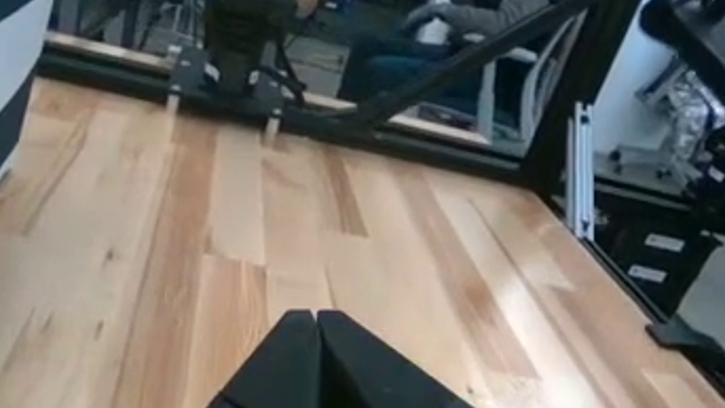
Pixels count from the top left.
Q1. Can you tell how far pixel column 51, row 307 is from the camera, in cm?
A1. 35.9 cm

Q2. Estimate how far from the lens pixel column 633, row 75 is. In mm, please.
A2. 5322 mm

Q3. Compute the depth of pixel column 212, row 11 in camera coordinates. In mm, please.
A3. 689 mm

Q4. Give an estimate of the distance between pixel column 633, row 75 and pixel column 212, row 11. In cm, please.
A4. 513.2 cm

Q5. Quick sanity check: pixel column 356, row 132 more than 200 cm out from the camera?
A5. no

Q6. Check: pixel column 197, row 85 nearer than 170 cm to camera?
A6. yes

